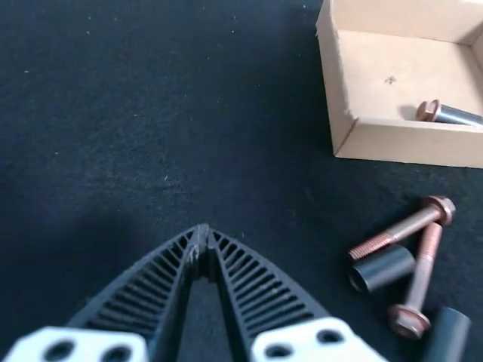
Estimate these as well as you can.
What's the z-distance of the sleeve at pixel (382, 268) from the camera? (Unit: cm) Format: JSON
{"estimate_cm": 18.2}
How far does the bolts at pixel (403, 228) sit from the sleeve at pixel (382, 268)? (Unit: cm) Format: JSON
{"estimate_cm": 3.3}
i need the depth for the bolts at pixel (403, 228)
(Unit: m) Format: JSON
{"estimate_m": 0.200}
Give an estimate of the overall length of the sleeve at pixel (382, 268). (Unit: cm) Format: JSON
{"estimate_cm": 3.5}
